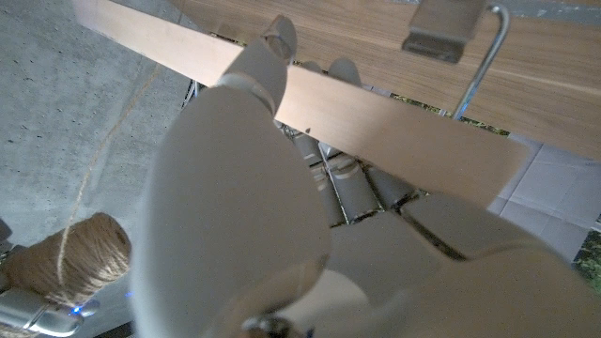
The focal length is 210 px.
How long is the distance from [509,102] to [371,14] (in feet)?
0.797

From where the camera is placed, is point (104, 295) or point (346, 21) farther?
point (104, 295)

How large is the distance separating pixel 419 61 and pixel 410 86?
8.9 centimetres

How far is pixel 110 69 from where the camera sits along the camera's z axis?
0.708m

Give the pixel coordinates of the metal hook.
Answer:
(488, 57)

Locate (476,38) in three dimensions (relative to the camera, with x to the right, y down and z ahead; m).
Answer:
(0.214, -0.148, 0.248)

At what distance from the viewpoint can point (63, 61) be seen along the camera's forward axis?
2.042 feet

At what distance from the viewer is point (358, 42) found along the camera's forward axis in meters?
0.379

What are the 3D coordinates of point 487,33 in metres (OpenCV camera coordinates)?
(0.216, -0.146, 0.235)

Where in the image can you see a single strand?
(97, 160)

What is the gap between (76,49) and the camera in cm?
63.2

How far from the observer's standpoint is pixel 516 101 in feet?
1.009

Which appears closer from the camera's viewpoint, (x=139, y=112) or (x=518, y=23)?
(x=518, y=23)

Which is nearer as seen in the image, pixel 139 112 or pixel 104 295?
pixel 139 112

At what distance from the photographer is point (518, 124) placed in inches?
13.91

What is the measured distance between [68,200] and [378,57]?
43.63 inches

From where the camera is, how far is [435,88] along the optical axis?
1.263 ft

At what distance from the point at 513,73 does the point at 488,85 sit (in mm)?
43

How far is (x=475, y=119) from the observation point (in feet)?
1.345
